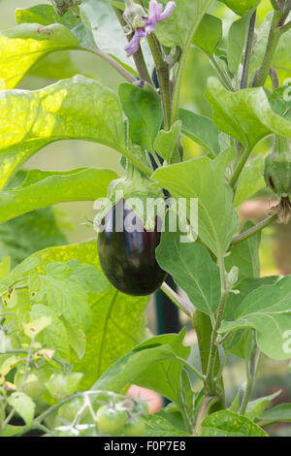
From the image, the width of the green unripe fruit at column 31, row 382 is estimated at 1.0 inches.
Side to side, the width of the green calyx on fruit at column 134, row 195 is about 2.3 inches.
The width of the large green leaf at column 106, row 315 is 6.1 inches.
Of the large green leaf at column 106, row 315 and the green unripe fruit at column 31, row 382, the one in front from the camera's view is the green unripe fruit.
